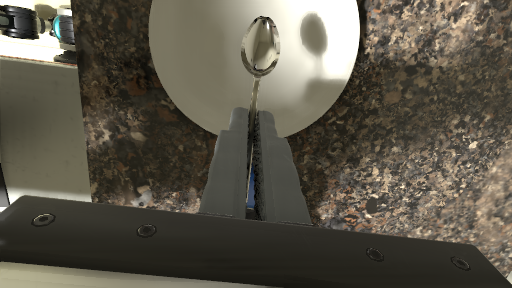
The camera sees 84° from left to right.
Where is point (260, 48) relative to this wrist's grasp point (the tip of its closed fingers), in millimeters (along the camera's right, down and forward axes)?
(7, -58, 7)

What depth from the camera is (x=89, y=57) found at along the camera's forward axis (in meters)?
0.292

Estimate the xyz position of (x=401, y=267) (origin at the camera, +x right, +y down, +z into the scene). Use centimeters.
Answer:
(3.7, 3.1, 7.2)

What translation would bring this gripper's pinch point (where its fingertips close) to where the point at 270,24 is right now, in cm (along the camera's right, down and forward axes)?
(1.4, -7.4, 0.2)

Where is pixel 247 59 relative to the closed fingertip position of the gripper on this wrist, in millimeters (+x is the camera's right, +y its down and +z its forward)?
(-3, -48, 2)

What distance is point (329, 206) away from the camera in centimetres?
37.0

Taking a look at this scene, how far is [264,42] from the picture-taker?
0.214 metres

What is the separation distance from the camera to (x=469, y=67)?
0.999ft

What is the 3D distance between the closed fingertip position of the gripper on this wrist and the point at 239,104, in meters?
0.104

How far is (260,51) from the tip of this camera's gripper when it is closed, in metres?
0.056

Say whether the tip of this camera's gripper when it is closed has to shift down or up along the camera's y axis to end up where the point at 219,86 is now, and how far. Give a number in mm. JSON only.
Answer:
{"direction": "up", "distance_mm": 46}

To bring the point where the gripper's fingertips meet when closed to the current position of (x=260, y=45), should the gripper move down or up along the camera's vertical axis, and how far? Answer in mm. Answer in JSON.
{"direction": "up", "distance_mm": 60}

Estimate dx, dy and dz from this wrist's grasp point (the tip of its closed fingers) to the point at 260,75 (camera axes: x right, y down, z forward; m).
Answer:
(0.007, -0.035, -0.002)

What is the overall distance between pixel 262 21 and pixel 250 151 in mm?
96

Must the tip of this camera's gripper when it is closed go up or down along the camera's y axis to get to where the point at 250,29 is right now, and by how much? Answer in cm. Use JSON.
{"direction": "up", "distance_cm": 7.0}

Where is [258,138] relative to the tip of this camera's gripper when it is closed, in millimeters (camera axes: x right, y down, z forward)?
(5, 11, -45)

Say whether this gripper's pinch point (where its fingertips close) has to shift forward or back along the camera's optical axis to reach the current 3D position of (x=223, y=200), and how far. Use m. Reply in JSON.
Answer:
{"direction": "back", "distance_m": 0.106}

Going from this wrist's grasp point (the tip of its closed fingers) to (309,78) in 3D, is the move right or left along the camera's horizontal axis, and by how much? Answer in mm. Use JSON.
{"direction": "right", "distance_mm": 60}

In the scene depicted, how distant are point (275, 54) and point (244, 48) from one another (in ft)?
0.076
